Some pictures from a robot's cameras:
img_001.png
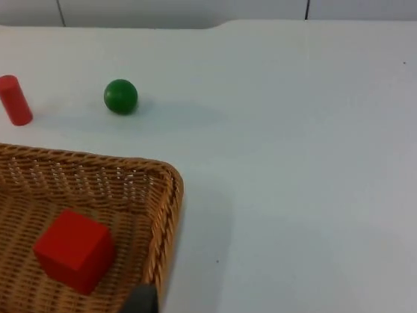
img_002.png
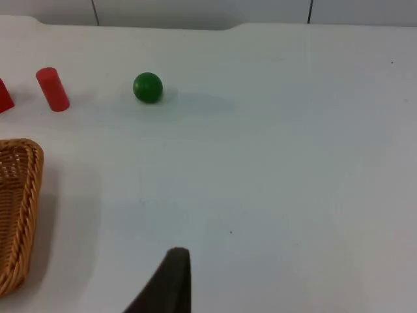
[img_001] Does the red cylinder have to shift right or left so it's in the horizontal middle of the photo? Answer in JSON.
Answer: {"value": "right"}
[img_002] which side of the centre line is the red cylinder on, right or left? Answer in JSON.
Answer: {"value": "left"}
